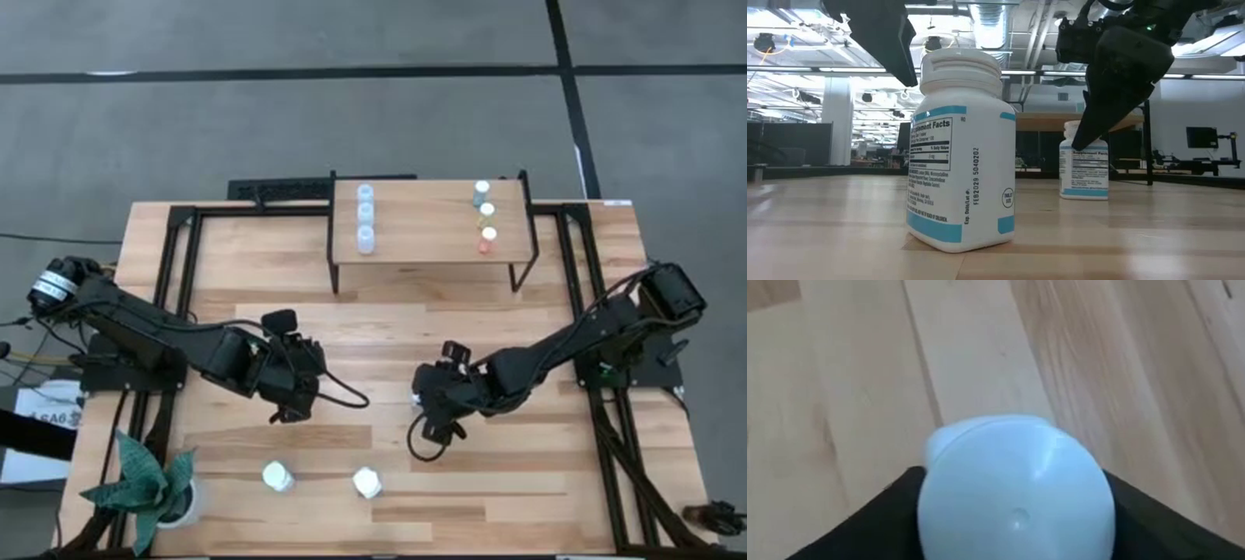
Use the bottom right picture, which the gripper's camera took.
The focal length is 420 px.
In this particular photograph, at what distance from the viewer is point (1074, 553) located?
8.0 centimetres

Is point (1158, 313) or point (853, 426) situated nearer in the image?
point (853, 426)

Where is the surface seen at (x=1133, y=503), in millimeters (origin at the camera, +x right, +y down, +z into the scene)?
(27, 16, 84)

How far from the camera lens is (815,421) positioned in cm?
15.8

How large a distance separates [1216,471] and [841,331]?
0.163 m

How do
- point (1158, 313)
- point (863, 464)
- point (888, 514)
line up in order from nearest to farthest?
point (888, 514)
point (863, 464)
point (1158, 313)

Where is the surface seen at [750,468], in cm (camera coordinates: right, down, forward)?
(-9.5, 1.9, 15.2)

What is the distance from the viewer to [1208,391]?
0.181m

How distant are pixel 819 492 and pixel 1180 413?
148mm

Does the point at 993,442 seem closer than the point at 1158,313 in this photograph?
Yes

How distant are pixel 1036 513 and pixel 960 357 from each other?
0.103m

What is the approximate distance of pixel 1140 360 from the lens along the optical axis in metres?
0.180

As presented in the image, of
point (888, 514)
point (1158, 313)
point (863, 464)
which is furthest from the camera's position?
point (1158, 313)

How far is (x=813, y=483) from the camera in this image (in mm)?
154

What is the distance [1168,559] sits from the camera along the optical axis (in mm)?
65

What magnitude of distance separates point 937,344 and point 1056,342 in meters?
0.050

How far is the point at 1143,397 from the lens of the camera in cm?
17.7

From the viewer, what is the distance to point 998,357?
173 millimetres

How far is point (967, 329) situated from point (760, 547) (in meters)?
0.117

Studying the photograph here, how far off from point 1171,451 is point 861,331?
5.35 inches

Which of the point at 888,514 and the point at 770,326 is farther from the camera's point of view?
the point at 770,326

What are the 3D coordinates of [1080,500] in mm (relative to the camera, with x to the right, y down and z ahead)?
(16, 16, 82)

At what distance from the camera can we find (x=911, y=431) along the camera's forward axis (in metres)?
0.163
